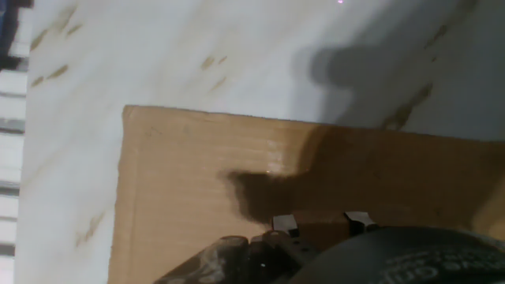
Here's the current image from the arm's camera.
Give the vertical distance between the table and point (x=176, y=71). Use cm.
Approximately 0.0 cm.
